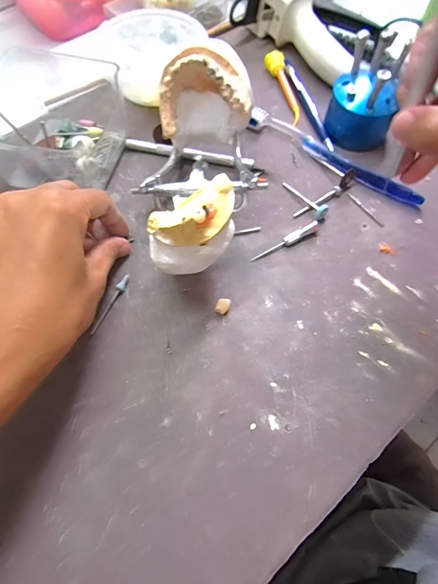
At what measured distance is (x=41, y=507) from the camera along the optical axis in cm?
19.4

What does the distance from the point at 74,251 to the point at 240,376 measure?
5.14 inches

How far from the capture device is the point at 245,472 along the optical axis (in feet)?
0.66

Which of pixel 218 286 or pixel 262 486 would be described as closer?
pixel 262 486

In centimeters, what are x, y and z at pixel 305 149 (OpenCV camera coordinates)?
(7.8, -12.9, 30.1)

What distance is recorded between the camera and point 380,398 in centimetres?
22.0

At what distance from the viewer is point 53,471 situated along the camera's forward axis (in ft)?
0.66

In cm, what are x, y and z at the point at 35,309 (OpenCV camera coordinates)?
(-9.0, 0.8, 16.2)

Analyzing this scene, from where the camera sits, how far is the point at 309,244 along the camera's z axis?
0.870 ft

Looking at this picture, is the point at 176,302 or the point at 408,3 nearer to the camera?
the point at 176,302

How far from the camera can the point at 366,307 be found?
0.24 m

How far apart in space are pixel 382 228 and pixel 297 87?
16.8 cm

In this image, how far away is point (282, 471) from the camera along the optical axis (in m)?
0.20

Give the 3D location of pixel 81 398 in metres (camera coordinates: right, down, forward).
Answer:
(-0.091, 0.070, 0.219)

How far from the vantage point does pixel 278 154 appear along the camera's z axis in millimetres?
303

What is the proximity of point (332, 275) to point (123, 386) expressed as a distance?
0.17 metres

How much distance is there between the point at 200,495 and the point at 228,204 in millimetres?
175

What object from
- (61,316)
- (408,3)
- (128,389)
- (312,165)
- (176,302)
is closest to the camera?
(61,316)

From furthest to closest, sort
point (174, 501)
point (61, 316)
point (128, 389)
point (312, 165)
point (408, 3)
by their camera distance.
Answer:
1. point (408, 3)
2. point (312, 165)
3. point (128, 389)
4. point (174, 501)
5. point (61, 316)

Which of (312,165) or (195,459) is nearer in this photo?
(195,459)

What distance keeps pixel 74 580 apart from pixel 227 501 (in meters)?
0.09

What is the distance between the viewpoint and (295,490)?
0.653ft

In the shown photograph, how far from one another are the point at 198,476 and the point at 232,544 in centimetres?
4.0
